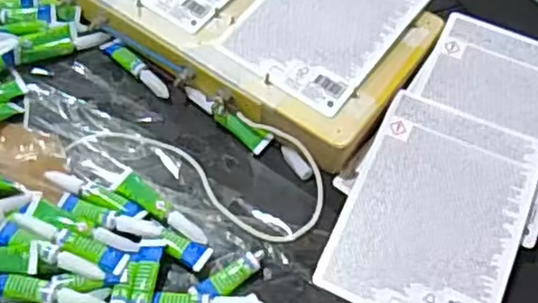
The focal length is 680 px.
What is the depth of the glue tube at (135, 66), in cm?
57.4
